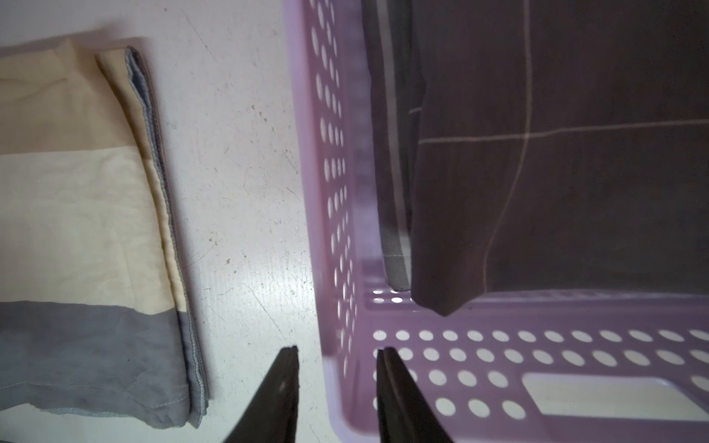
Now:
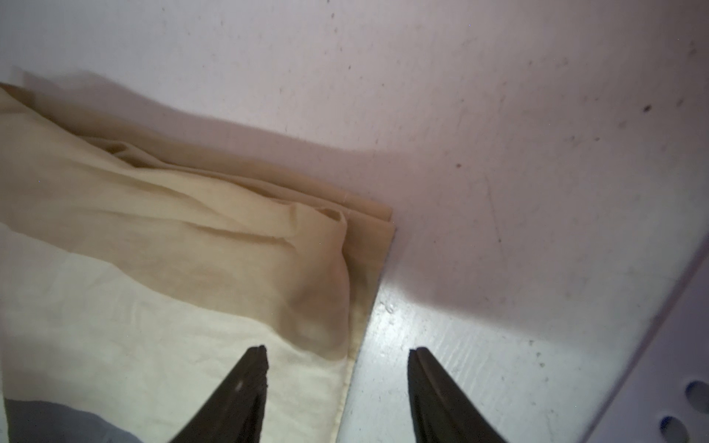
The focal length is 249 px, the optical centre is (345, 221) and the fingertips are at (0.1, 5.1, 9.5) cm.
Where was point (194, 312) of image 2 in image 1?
[41, 157]
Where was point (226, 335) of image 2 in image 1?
[65, 168]
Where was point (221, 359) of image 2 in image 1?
[70, 187]
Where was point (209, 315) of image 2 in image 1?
[50, 156]
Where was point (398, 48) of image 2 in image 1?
out of view
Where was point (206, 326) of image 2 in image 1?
[51, 166]
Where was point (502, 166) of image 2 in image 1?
out of view
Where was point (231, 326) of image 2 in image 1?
[66, 161]
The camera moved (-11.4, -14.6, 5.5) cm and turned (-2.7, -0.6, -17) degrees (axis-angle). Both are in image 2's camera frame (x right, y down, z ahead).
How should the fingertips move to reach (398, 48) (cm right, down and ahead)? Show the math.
Match in image 1: out of view, so can't triangulate
Estimated depth ≈ 9.5 cm
Right of the camera ≈ 2.0 cm
Down from the camera ≈ -6.2 cm
Offset = (right, down, depth) - fingertips = (2.0, -6.2, 9.5) - (0.1, 5.1, 9.5) = (1.9, -11.3, 0.0) cm
If I closed now, would that point be between the fingertips? no
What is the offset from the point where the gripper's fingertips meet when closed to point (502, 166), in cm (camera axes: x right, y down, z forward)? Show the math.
Match in image 1: out of view, so can't triangulate
Estimated depth ≈ 9.6 cm
Right of the camera = (x - centre x) · depth / focal length = (502 - 345) · 9.6 / 249 = 6.1 cm
Down from the camera = (y - centre y) · depth / focal length = (166 - 221) · 9.6 / 249 = -2.1 cm
Offset = (right, down, depth) - fingertips = (6.1, -2.1, 9.6) - (0.1, 5.1, 9.5) = (6.0, -7.2, 0.1) cm
If I closed now, would that point be between the fingertips? no
